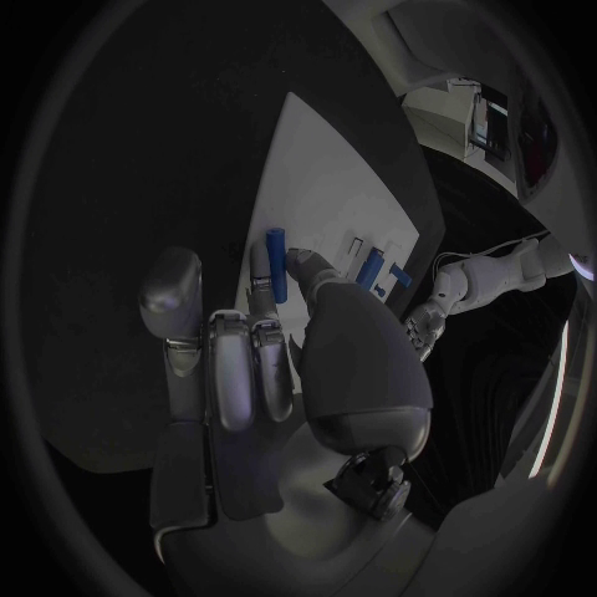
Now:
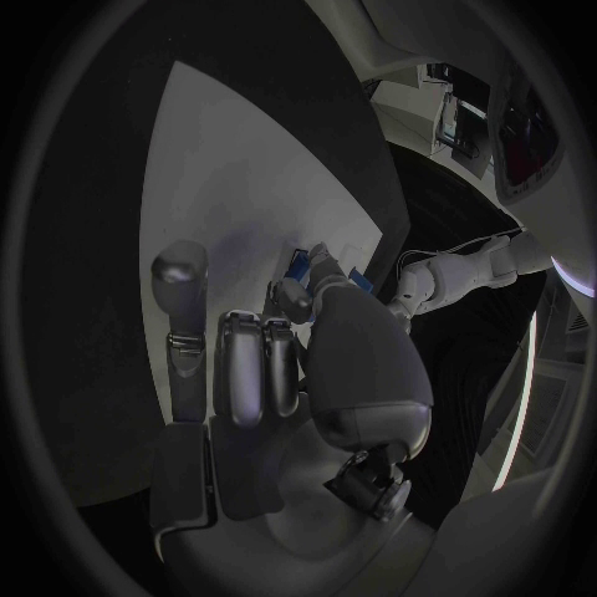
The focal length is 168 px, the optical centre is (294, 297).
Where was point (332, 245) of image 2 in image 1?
[377, 240]
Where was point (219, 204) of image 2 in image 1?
[305, 195]
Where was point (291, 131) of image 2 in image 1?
[353, 145]
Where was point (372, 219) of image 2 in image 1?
[410, 219]
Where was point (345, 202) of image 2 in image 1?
[388, 202]
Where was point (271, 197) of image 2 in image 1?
[338, 194]
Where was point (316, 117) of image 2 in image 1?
[369, 135]
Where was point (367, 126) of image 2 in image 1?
[405, 139]
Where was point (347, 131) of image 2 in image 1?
[391, 144]
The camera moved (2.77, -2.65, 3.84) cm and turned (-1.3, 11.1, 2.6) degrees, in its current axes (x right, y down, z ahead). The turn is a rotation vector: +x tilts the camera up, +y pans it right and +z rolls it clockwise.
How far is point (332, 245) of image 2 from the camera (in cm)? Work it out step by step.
Match in image 1: (377, 240)
Lens distortion: too large to triangulate
Depth ≈ 20.8 cm
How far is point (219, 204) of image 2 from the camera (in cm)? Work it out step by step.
Match in image 1: (305, 195)
Lens distortion: too large to triangulate
Depth ≈ 9.3 cm
